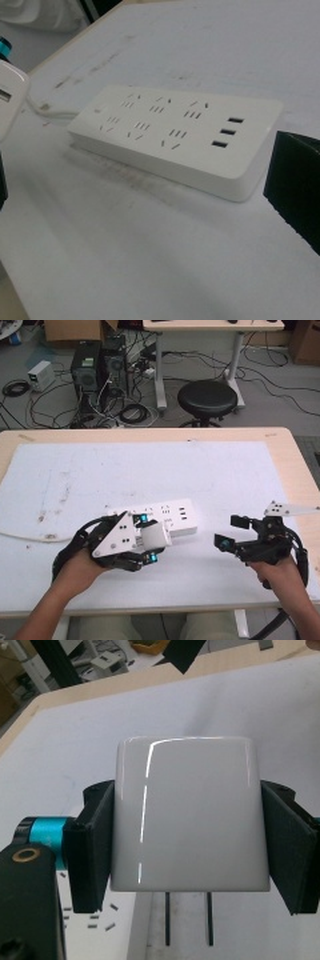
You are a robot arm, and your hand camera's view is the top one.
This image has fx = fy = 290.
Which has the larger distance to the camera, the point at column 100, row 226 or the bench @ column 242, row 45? The bench @ column 242, row 45, by depth.
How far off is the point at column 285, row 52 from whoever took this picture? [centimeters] Maybe 34.4 centimeters.
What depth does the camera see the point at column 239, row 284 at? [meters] Approximately 0.192 meters.
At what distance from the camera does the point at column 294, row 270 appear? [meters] The camera is 0.191 meters from the point at column 294, row 270.
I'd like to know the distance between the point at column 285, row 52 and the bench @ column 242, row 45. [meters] Approximately 0.059 meters.
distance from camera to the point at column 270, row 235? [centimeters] The depth is 20.9 centimeters.
